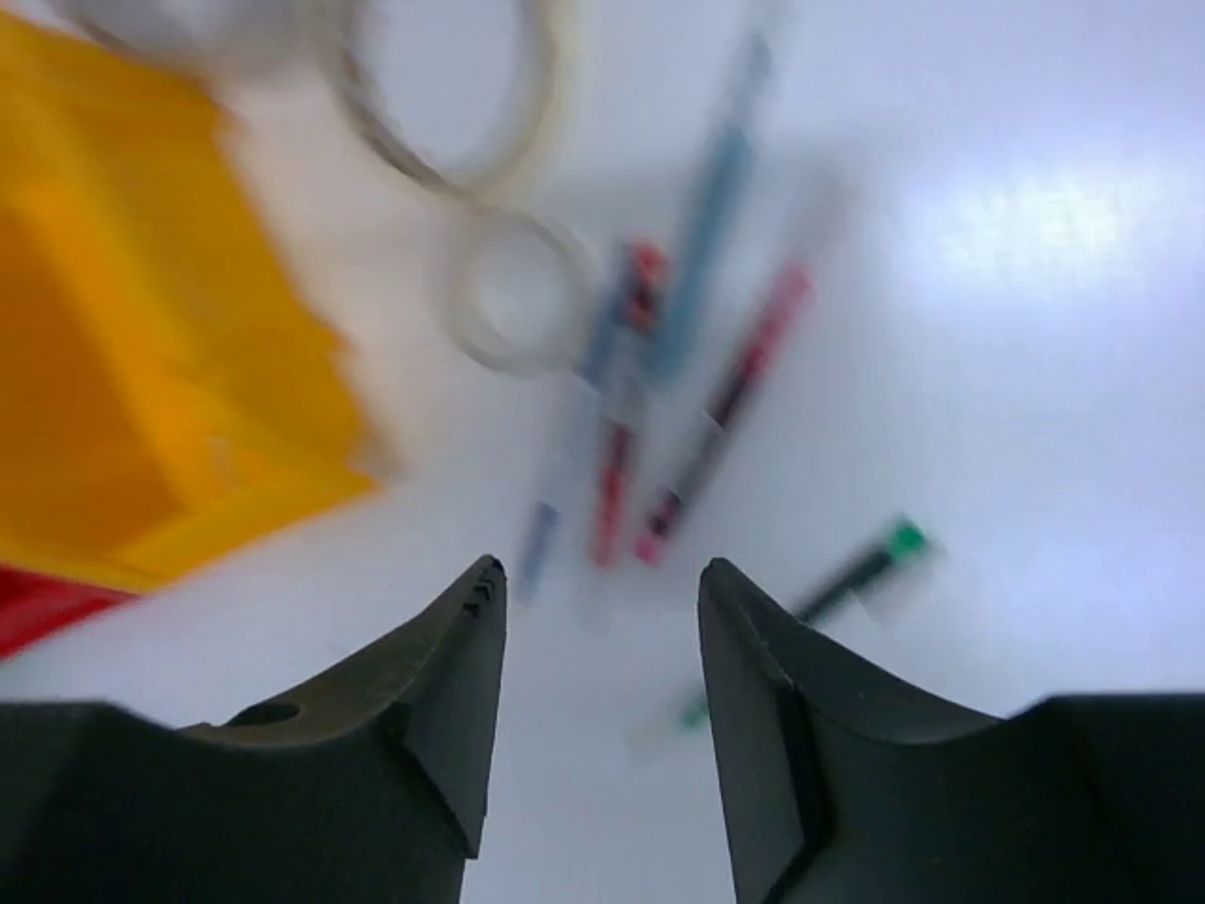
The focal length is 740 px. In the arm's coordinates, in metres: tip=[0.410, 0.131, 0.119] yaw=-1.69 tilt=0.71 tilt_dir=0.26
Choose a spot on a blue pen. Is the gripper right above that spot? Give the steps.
Blue pen: at (722, 183)
Going straight down, the gripper lands at: (701, 465)
Offset right in the image ≈ 0.006 m
Offset up in the image ≈ 0.090 m
Image right, in the arm's axes = (cos(yaw), sin(yaw)) = (cos(-1.69), sin(-1.69)) = (-0.119, -0.993)
Image up, in the arm's axes = (-sin(yaw), cos(yaw)) = (0.993, -0.119)
Move = offset right · image right + offset up · image up = 0.006 · (-0.119, -0.993) + 0.090 · (0.993, -0.119) = (0.089, -0.017) m
New position = tip + move = (0.410, 0.131) + (0.089, -0.017) = (0.499, 0.114) m
Distance to move = √(0.089² + (-0.017)²) = 0.091 m
Lined up (within 0.02 m)? 0.091 ≥ 0.02, so no
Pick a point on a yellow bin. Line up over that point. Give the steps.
Yellow bin: at (147, 253)
Going straight down, the gripper lands at: (701, 465)
Offset right in the image ≈ -0.149 m
Offset up in the image ≈ 0.070 m
Image right, in the arm's axes = (cos(yaw), sin(yaw)) = (cos(-1.69), sin(-1.69)) = (-0.119, -0.993)
Image up, in the arm's axes = (-sin(yaw), cos(yaw)) = (0.993, -0.119)
Move = offset right · image right + offset up · image up = -0.149 · (-0.119, -0.993) + 0.070 · (0.993, -0.119) = (0.087, 0.140) m
New position = tip + move = (0.410, 0.131) + (0.087, 0.140) = (0.497, 0.271) m
Distance to move = √(0.087² + 0.140²) = 0.165 m
Lined up already (within 0.02 m)? 0.165 ≥ 0.02, so no
